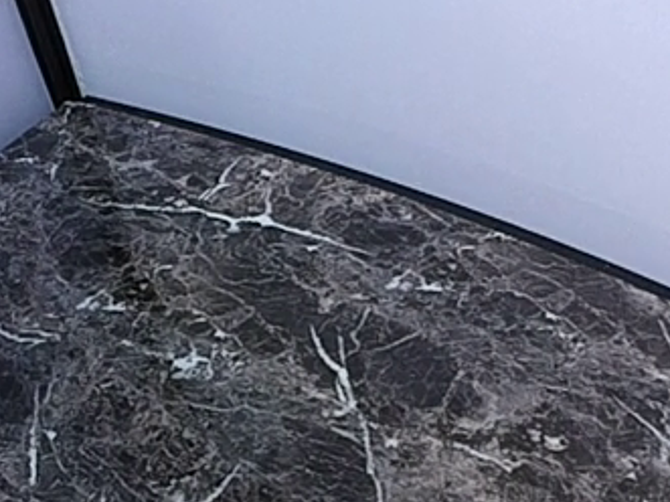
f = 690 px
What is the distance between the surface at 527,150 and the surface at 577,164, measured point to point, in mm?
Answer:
~44 millimeters
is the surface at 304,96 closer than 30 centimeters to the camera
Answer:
no
